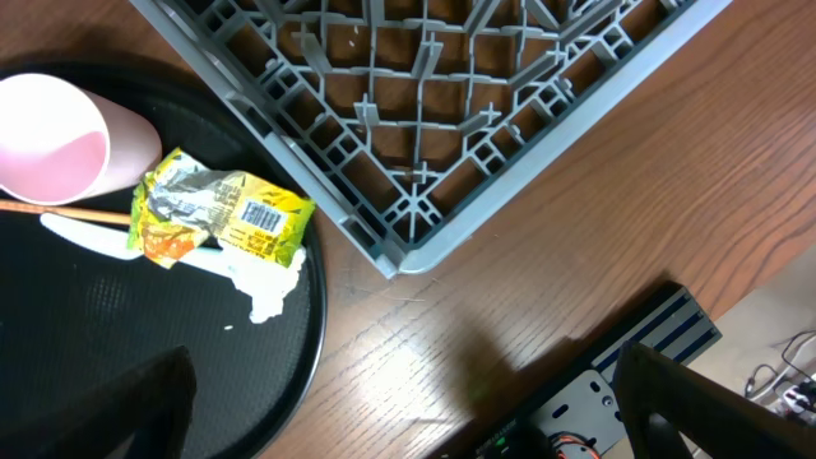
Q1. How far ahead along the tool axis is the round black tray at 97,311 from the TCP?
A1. 20.4 centimetres.

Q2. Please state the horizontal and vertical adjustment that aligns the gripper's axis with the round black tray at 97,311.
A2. 25.4 centimetres to the left; 13.2 centimetres down.

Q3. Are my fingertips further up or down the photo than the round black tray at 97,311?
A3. Down.

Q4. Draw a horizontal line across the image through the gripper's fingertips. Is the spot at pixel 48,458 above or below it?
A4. Below.

